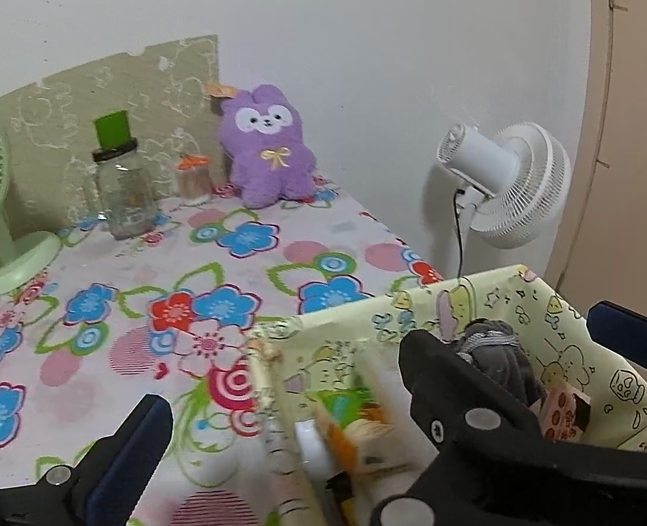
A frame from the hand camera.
Find the difference in distance from the camera, the point at x=540, y=240 versus the point at x=111, y=515. In mm, please. Roughly is fine. Use a full sentence.
The camera's distance to the point at x=540, y=240 is greater than its distance to the point at x=111, y=515 by 1053 mm.

Work out how far the point at x=559, y=277 is from the camera's viewpoint. In mm, please. Roughly is fine. Use a full sentence.
In camera coordinates, the point at x=559, y=277 has a depth of 1126 mm.

Say which is more distant from the camera: the point at x=488, y=373 or the point at x=309, y=250. Use a full sentence.
Depth comparison of the point at x=488, y=373 and the point at x=309, y=250: the farther is the point at x=309, y=250.

Tell me the distance from the viewpoint to the point at x=392, y=251. In mm, please. Roughly is fine. Use a full sentence.
The point at x=392, y=251 appears at a camera distance of 437 mm.

the depth at the point at x=164, y=46 in mm? Roughly is fine. Use a full sentence.
The point at x=164, y=46 sits 499 mm from the camera.

How much is the distance from the point at x=111, y=515 to the point at x=164, y=46 in mm? Roughly is fine. Use a full sentence.
Taking depth into account, the point at x=111, y=515 and the point at x=164, y=46 are 651 mm apart.

Tell me how far it is between the point at x=540, y=240 and the point at x=488, y=373. In mm, please. Roughly is fine. Use a full sentence.
The direct distance between the point at x=540, y=240 and the point at x=488, y=373 works out to 1164 mm.

